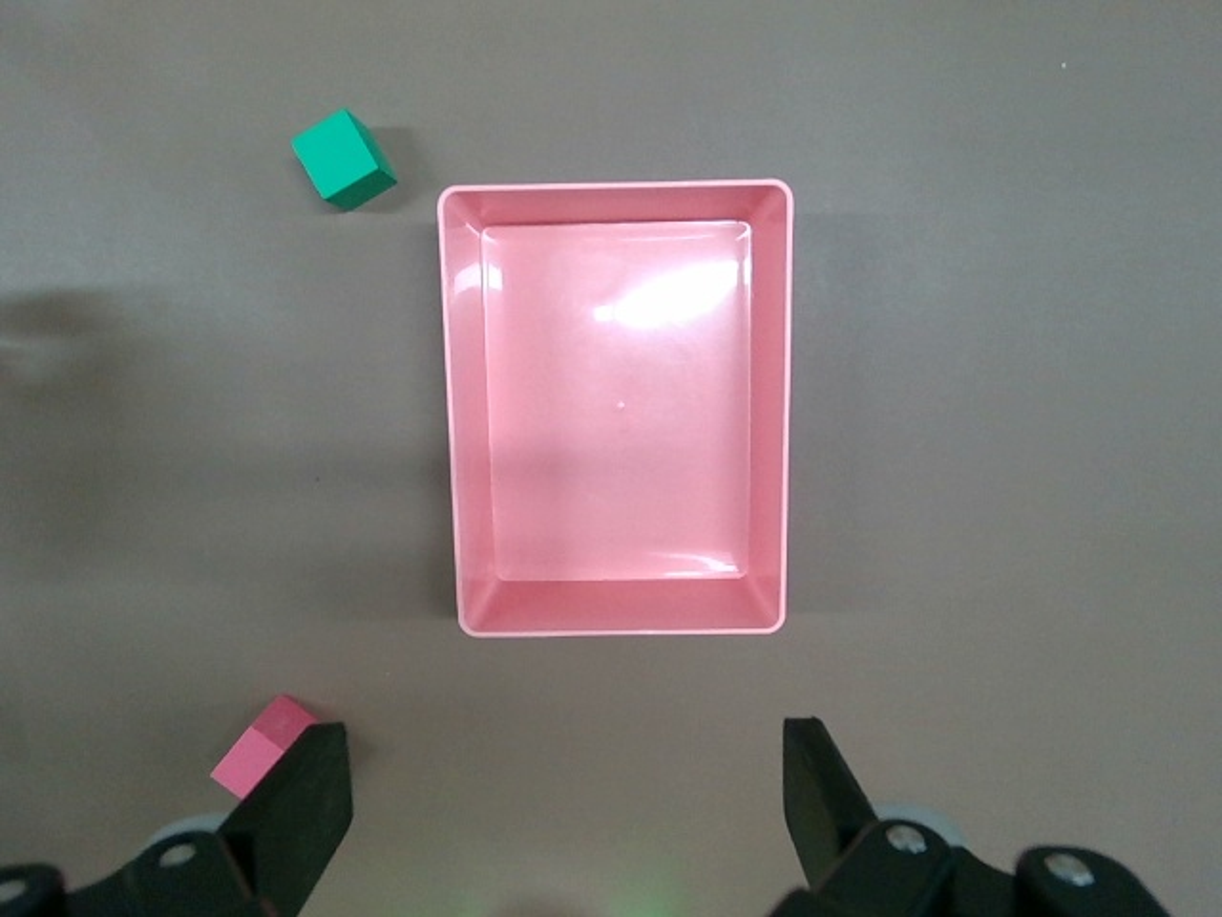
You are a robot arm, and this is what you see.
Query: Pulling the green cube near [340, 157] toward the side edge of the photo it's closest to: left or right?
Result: Left
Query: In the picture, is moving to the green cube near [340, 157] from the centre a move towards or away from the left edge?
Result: Towards
